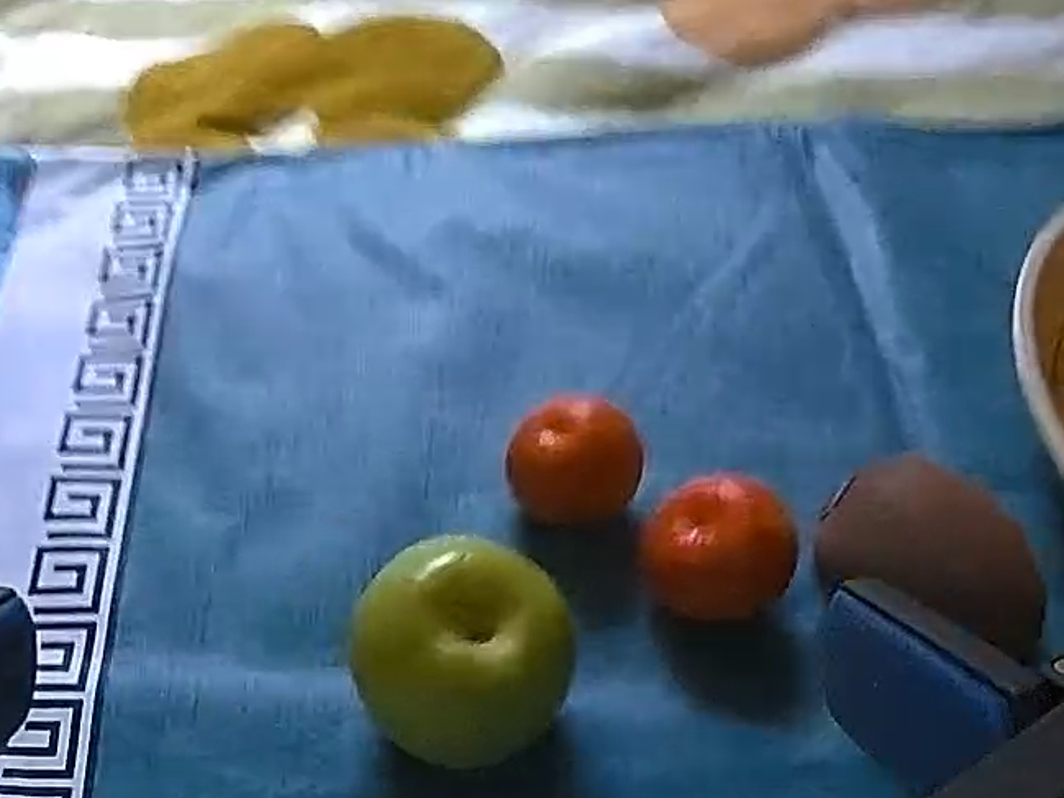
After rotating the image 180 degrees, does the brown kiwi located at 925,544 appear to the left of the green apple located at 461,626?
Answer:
yes
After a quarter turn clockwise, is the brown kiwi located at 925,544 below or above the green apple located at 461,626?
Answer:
below
